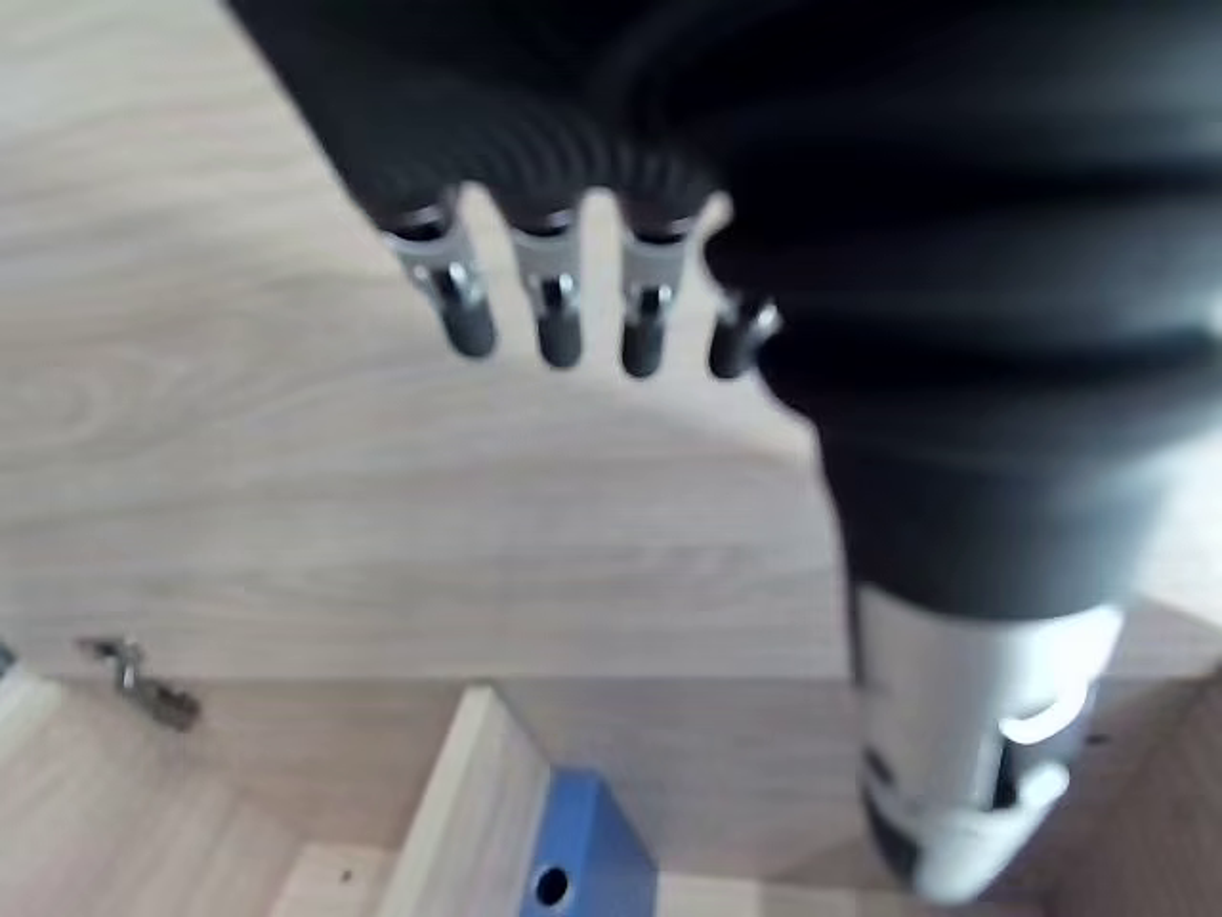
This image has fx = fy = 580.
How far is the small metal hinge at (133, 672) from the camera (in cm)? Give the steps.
Real span ≈ 10.3 cm
Edges: (95, 637), (192, 727)
Span in the image = √((192 - 95)² + (727 - 637)²) = 132 px
Distance from the camera = focal length × real span / span in the image = 580 × 10.3 / 132 = 45.3 cm
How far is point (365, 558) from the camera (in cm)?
29.8
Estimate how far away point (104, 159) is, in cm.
22.0
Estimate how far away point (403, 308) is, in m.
0.222
